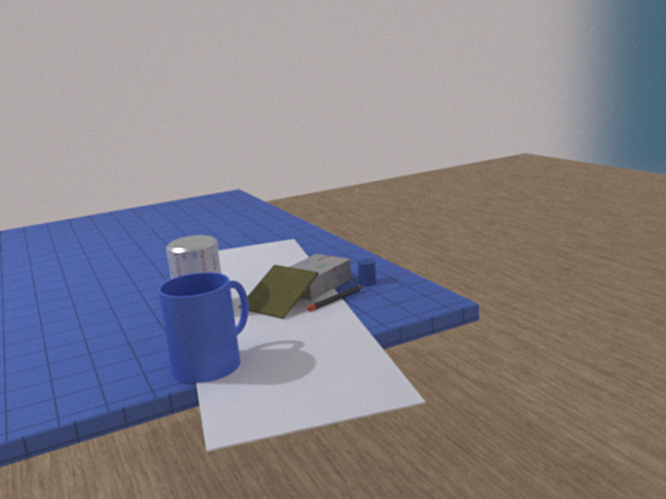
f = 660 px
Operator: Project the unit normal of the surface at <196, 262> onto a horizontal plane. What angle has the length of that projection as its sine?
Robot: 90 degrees
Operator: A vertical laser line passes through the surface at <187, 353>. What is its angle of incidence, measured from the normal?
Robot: 90 degrees
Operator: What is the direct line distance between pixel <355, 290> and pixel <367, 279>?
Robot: 0.040 metres
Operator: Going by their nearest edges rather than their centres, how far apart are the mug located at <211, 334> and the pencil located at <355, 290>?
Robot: 0.122 metres
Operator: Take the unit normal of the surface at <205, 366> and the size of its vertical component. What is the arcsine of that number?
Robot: 0 degrees
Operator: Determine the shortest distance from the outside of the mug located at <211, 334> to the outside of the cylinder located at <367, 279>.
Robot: 0.241 metres
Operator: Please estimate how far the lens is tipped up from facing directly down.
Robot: 73 degrees
